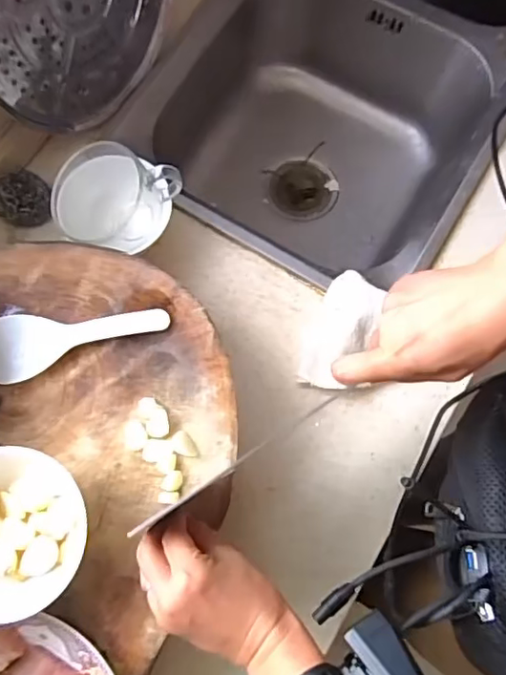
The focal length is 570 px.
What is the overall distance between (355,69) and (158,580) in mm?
781

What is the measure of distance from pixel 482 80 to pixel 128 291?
0.545 m

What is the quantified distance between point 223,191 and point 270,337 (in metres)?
0.358

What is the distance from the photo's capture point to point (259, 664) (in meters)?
0.367

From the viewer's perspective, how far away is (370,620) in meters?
0.378

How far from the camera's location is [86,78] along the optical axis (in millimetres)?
606

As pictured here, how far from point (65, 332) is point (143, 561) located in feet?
0.684

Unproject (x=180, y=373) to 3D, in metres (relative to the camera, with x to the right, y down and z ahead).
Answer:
(-0.066, 0.032, 0.497)

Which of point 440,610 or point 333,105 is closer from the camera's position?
point 440,610

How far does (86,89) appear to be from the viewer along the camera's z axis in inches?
24.06

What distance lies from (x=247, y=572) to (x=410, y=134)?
0.705 meters

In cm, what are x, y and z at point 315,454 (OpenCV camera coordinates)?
(5.9, 11.9, 58.2)

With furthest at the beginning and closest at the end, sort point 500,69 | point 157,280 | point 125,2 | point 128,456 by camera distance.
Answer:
1. point 500,69
2. point 125,2
3. point 157,280
4. point 128,456

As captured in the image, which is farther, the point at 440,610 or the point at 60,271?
the point at 60,271

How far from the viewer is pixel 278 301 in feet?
2.033

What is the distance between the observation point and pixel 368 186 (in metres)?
0.882

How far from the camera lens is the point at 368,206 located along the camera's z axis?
875 mm

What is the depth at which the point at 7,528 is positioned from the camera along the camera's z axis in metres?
0.426

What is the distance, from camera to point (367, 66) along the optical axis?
858mm

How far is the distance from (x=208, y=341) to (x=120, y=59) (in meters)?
0.367

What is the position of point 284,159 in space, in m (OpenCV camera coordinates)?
(0.045, -0.279, 0.906)

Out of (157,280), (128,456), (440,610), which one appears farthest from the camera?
(157,280)

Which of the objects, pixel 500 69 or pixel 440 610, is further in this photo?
pixel 500 69
